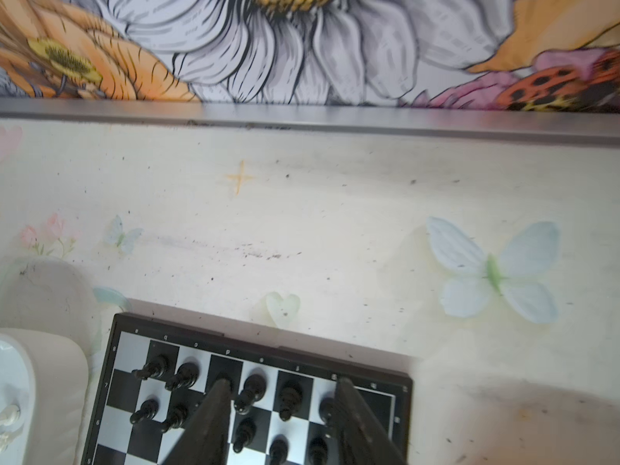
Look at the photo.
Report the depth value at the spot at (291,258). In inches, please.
Roughly 10.1 in.

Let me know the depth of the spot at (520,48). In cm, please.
It's roughly 23.0 cm from the lens.

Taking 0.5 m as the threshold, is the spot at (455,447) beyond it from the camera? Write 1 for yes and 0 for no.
0

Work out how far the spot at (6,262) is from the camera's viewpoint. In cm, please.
Maybe 27.5 cm.

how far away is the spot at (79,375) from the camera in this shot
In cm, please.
Looks like 22.8 cm.

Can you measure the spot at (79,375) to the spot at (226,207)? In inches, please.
8.4 in

